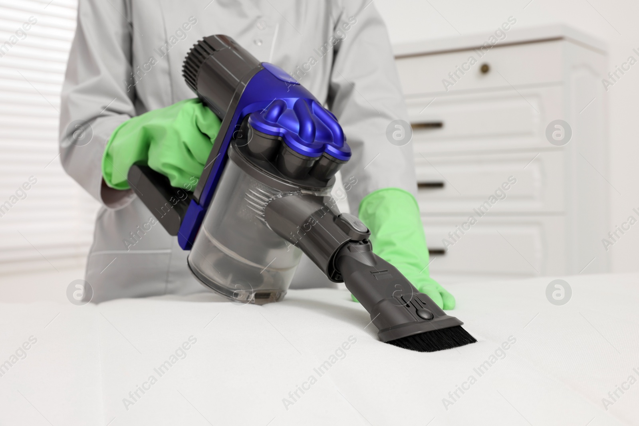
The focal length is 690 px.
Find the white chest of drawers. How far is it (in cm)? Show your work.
Location: (511, 149)
Edges: (487, 36), (524, 275)
Apparent size = √((524 − 487)² + (275 − 36)²) = 242 px
Real size ≈ 69.2 cm
Distance = focal length × real size ÷ apparent size = 690 × 69.2 ÷ 242 = 197.3 cm
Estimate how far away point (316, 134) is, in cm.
78.6
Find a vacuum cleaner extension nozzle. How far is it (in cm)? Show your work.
Location: (364, 274)
Edges: (278, 198), (452, 347)
Apparent size = √((452 − 278)² + (347 − 198)²) = 229 px
Real size ≈ 25.1 cm
Distance = focal length × real size ÷ apparent size = 690 × 25.1 ÷ 229 = 75.6 cm
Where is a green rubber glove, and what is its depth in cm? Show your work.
Location: (401, 239)
Edges: (374, 191), (442, 308)
Apparent size = √((442 − 374)² + (308 − 191)²) = 135 px
Real size ≈ 19.2 cm
Distance = focal length × real size ÷ apparent size = 690 × 19.2 ÷ 135 = 98.1 cm
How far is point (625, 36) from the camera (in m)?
2.261
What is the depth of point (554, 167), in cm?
190.0
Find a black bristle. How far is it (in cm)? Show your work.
Location: (435, 339)
Edges: (386, 342), (476, 339)
Apparent size = √((476 − 386)² + (342 − 339)²) = 90 px
Real size ≈ 9.1 cm
Distance = focal length × real size ÷ apparent size = 690 × 9.1 ÷ 90 = 69.8 cm
